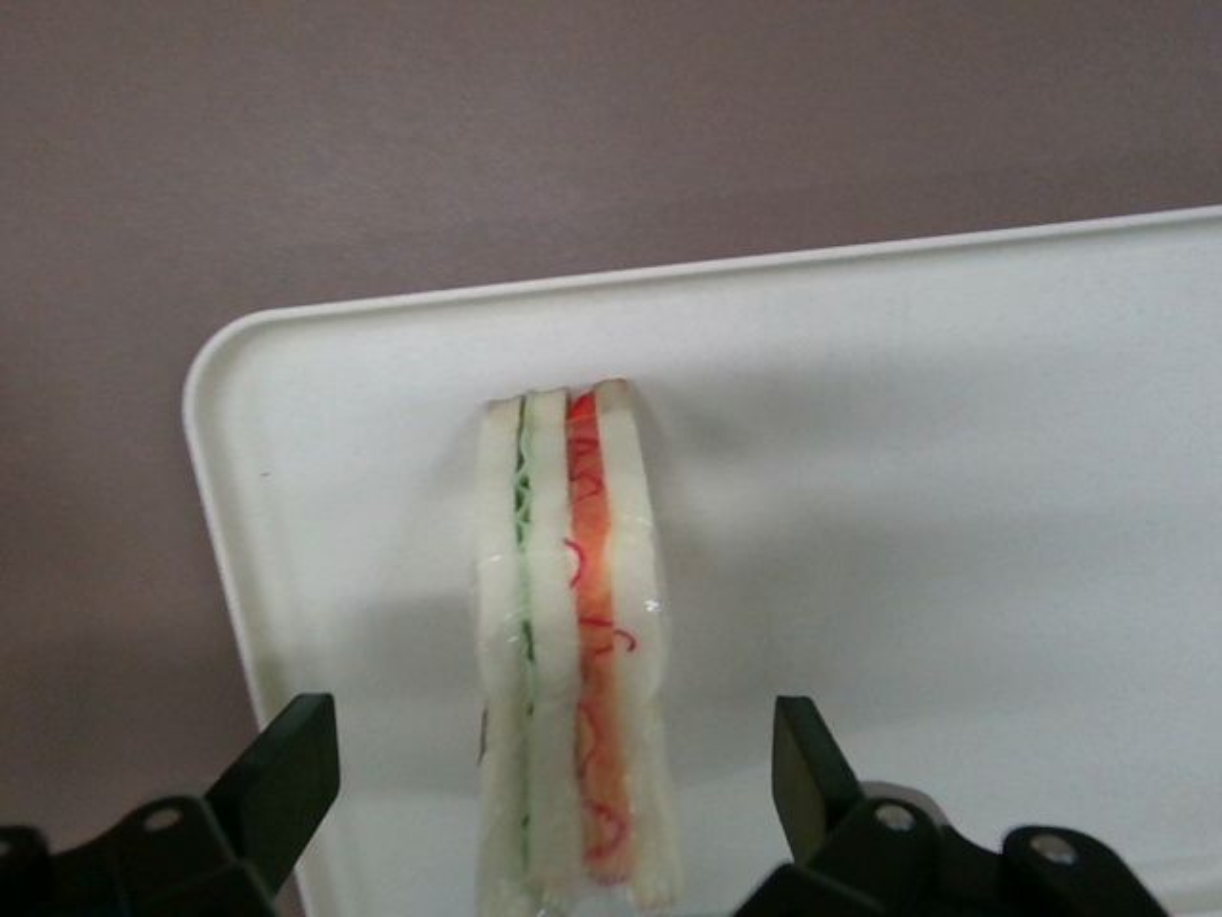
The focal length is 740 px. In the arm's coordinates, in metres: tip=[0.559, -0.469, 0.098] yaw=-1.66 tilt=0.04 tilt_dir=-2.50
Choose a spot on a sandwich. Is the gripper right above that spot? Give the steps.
Sandwich: at (571, 650)
Going straight down, the gripper lands at: (565, 655)
Offset right in the picture ≈ 0.001 m
Offset up in the picture ≈ 0.001 m
Picture right, in the arm's axes = (cos(yaw), sin(yaw)) = (cos(-1.66), sin(-1.66)) = (-0.089, -0.996)
Picture up, in the arm's axes = (-sin(yaw), cos(yaw)) = (0.996, -0.089)
Move = offset right · picture right + offset up · picture up = 0.001 · (-0.089, -0.996) + 0.001 · (0.996, -0.089) = (0.001, -0.001) m
New position = tip + move = (0.559, -0.469) + (0.001, -0.001) = (0.560, -0.470) m
Length of the move = √(0.001² + (-0.001)²) = 0.001 m
Lined up (within 0.02 m)? 0.001 < 0.02, so yes
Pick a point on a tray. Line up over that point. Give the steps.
Tray: at (917, 478)
Going straight down, the gripper lands at: (565, 655)
Offset right in the picture ≈ 0.119 m
Offset up in the picture ≈ 0.030 m
Picture right, in the arm's axes = (cos(yaw), sin(yaw)) = (cos(-1.66), sin(-1.66)) = (-0.089, -0.996)
Picture up, in the arm's axes = (-sin(yaw), cos(yaw)) = (0.996, -0.089)
Move = offset right · picture right + offset up · picture up = 0.119 · (-0.089, -0.996) + 0.030 · (0.996, -0.089) = (0.019, -0.121) m
New position = tip + move = (0.559, -0.469) + (0.019, -0.121) = (0.578, -0.590) m
Length of the move = √(0.019² + (-0.121)²) = 0.122 m
Lined up to begin with (within 0.02 m)? 0.122 ≥ 0.02, so no
